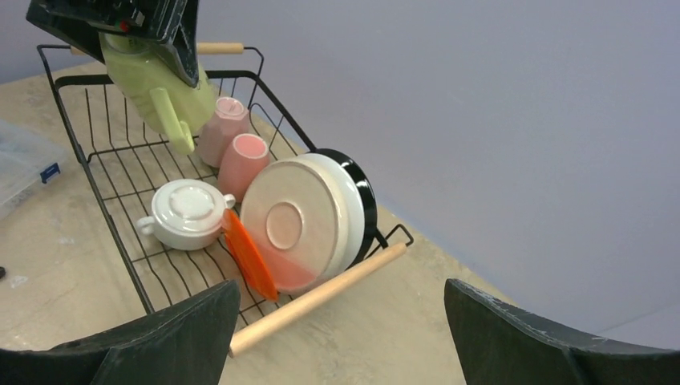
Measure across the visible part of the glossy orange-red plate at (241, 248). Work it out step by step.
True size: about 13.6 cm
Edge pixels: (223, 213), (270, 300)
Size in the image = sqrt((270 - 223)^2 + (300 - 213)^2) = 99 px
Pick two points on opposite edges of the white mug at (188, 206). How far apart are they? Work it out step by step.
True size: about 10.8 cm
Edge pixels: (169, 246), (200, 181)
Size in the image = sqrt((200 - 169)^2 + (246 - 181)^2) = 72 px
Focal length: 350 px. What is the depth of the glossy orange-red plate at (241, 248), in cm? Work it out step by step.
Distance from the camera = focal length * true size / size in the image = 350 * 13.6 / 99 = 48.1 cm
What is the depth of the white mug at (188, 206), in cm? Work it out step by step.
Distance from the camera = focal length * true size / size in the image = 350 * 10.8 / 72 = 52.5 cm
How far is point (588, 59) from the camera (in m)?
0.506
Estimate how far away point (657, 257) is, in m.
0.592
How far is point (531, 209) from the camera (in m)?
0.655
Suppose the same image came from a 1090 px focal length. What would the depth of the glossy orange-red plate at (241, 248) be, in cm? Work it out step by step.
Distance from the camera = focal length * true size / size in the image = 1090 * 13.6 / 99 = 149.7 cm
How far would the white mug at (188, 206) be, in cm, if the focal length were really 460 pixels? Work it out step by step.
Distance from the camera = focal length * true size / size in the image = 460 * 10.8 / 72 = 69.0 cm
